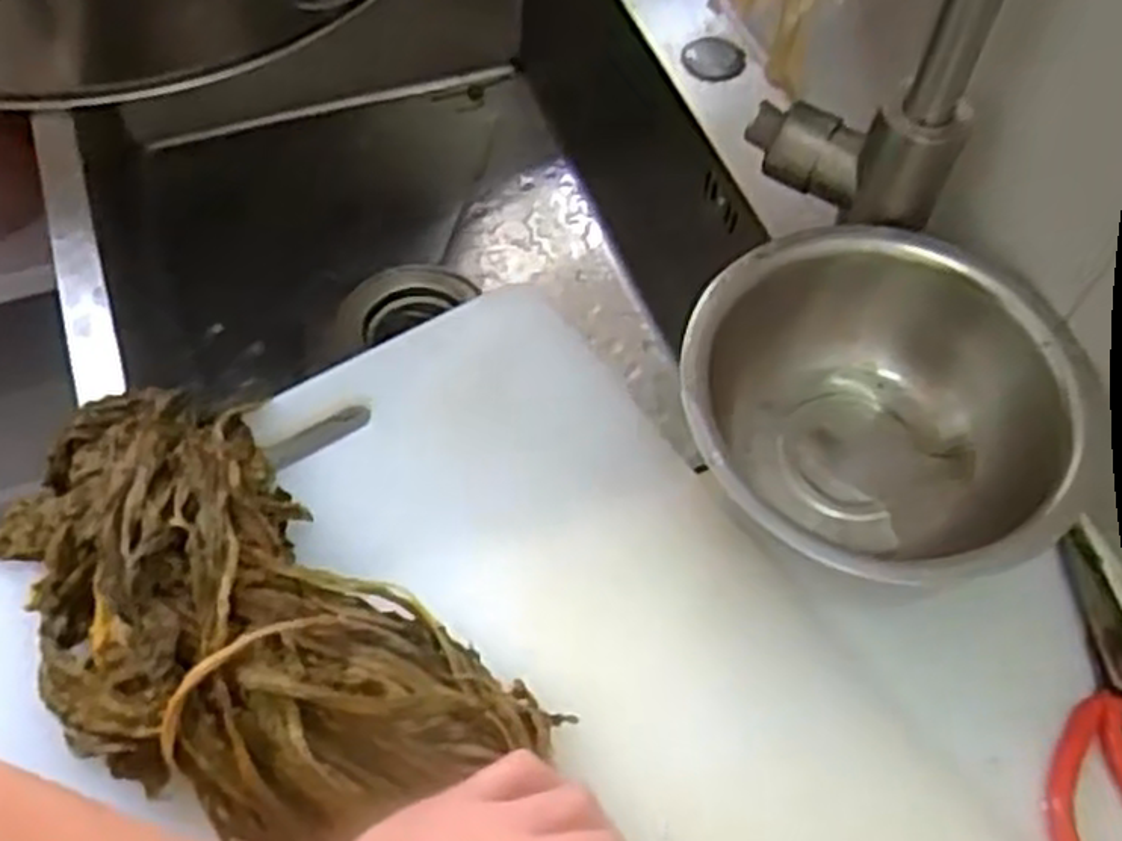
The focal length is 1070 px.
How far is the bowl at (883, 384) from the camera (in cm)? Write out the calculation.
Endpoints: (683, 404), (1086, 404)
Physical size ≈ 18.6 cm
Size in the image = 1086 − 683 = 403 px
Distance = focal length × physical size / size in the image = 1070 × 18.6 / 403 = 49.4 cm
